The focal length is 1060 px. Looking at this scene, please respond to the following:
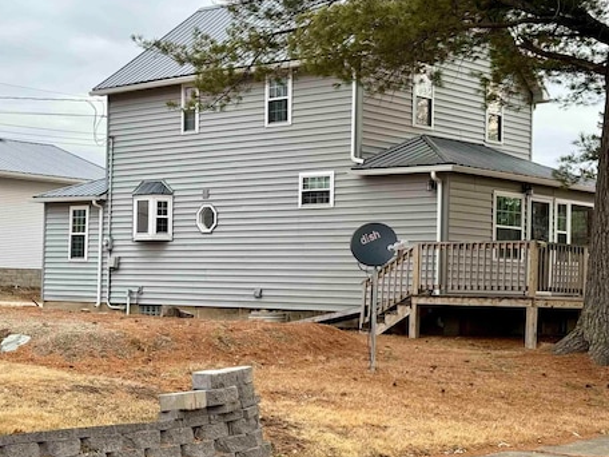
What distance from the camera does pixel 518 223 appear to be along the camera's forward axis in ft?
71.8

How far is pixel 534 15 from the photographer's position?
14.5 meters

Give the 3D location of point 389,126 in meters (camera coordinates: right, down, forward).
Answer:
(1.75, -2.11, 21.90)

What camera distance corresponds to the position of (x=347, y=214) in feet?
69.8

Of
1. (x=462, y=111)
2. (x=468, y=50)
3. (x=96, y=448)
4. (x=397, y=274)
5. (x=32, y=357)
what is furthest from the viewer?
(x=462, y=111)

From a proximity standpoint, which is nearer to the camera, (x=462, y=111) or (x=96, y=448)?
(x=96, y=448)

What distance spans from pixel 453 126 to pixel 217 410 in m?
17.0

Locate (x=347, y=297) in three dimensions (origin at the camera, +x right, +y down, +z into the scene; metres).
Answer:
(0.87, 1.38, 21.16)

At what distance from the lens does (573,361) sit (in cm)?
1462

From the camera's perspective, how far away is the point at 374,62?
13.8 m

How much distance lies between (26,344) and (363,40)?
550 centimetres

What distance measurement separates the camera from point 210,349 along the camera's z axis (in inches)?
522

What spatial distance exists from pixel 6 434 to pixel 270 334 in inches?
313

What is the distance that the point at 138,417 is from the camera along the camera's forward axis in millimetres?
7824

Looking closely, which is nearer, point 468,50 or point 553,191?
point 468,50

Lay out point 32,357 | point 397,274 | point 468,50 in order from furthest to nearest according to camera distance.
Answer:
point 397,274 > point 468,50 > point 32,357

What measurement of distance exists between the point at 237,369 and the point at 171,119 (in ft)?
56.5

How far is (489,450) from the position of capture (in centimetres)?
888

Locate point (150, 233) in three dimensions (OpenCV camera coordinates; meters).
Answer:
(-3.56, 0.11, 24.28)

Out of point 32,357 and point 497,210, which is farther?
point 497,210

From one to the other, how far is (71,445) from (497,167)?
51.3 ft

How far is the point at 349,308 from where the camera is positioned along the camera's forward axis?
21.0m

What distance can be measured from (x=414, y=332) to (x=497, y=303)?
1610 mm
